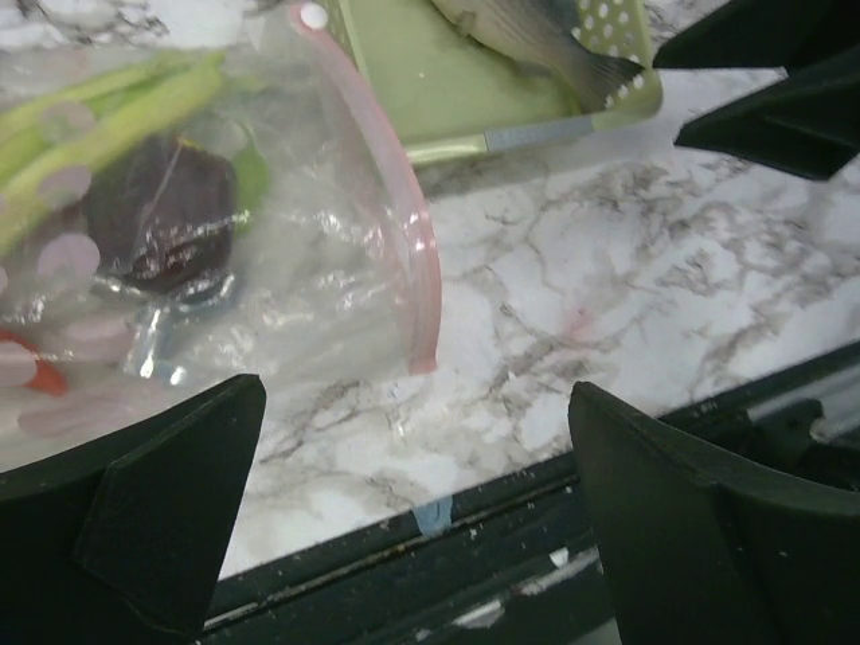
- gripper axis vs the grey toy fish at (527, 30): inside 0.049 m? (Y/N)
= N.
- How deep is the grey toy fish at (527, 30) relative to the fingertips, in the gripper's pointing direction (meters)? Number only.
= 0.32
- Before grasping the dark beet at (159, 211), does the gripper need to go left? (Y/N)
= Y.
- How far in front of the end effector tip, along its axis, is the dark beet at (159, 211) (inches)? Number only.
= 5
